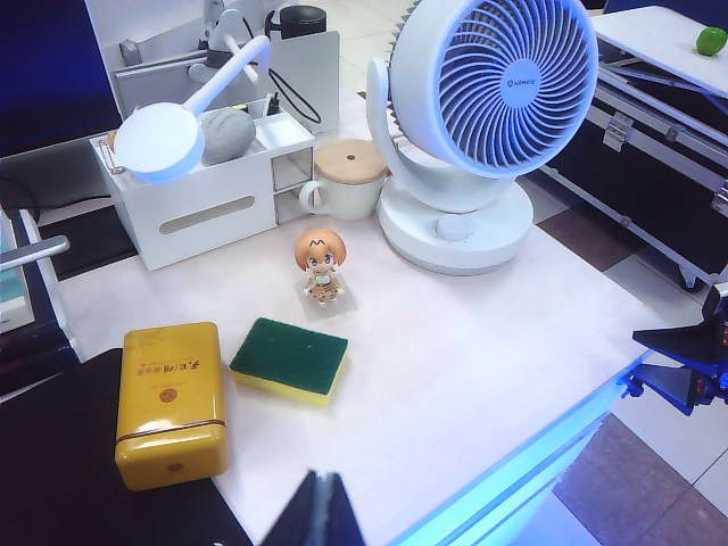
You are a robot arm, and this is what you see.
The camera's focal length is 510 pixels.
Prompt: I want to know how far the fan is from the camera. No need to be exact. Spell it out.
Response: Fifty-one centimetres.

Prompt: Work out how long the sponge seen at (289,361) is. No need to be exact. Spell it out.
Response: Ten centimetres.

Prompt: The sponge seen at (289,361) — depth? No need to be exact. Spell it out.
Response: Fifty-two centimetres.

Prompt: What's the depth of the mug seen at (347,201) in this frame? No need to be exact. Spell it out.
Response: Seventy centimetres.

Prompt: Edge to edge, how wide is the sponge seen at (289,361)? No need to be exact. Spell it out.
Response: Seven centimetres.

